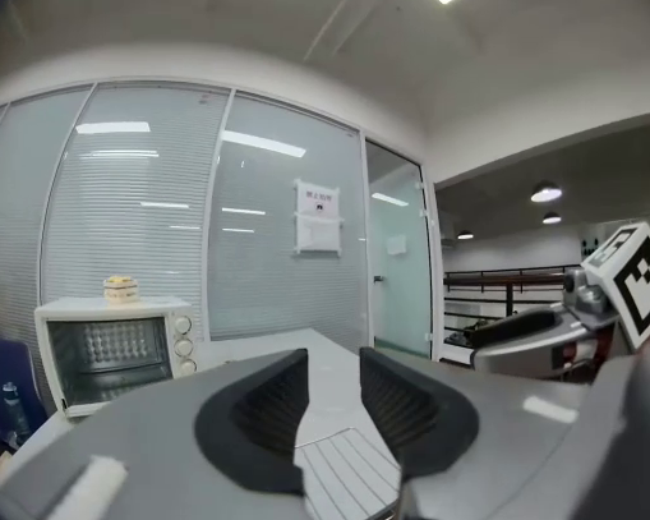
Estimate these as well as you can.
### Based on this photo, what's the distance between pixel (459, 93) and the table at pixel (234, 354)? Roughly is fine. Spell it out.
Three hundred thirty centimetres

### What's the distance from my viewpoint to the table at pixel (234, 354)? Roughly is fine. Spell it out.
Seventy-seven centimetres

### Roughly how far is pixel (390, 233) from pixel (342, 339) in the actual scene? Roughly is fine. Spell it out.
One hundred fifty-two centimetres

